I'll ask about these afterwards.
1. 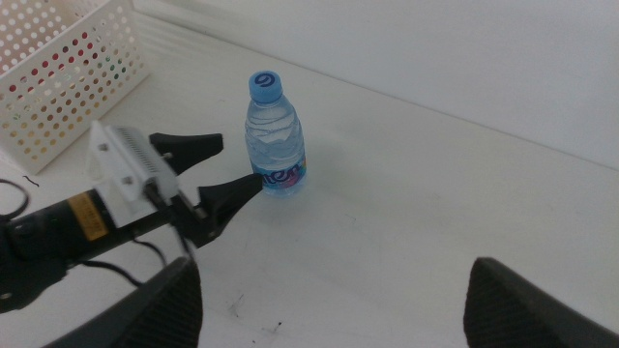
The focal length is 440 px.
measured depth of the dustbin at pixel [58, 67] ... 0.533 metres
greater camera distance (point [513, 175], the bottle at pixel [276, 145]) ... Point [513, 175]
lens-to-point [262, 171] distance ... 0.501 metres
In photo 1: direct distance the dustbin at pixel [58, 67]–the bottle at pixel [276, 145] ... 0.293 metres
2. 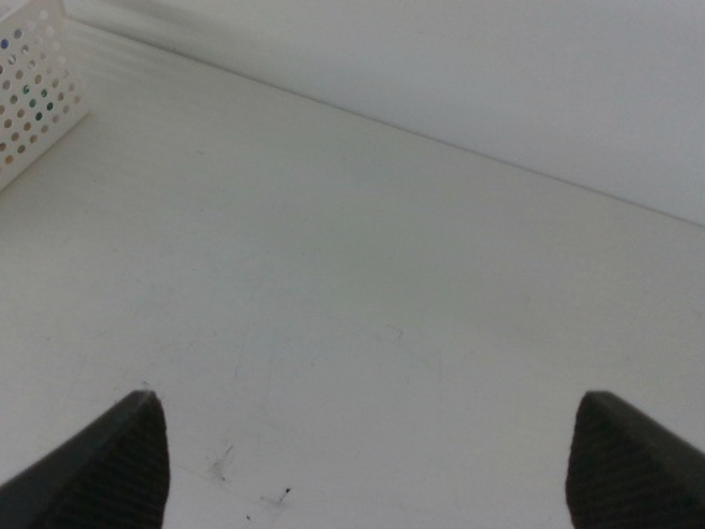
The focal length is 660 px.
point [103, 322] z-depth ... 0.526 metres
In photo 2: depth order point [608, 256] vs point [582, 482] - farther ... Point [608, 256]
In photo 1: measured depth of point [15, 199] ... 0.550 metres
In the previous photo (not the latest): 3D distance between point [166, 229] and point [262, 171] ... 0.134 metres
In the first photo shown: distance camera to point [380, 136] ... 0.601 metres
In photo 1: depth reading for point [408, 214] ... 0.523 metres
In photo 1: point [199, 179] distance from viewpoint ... 0.564 metres
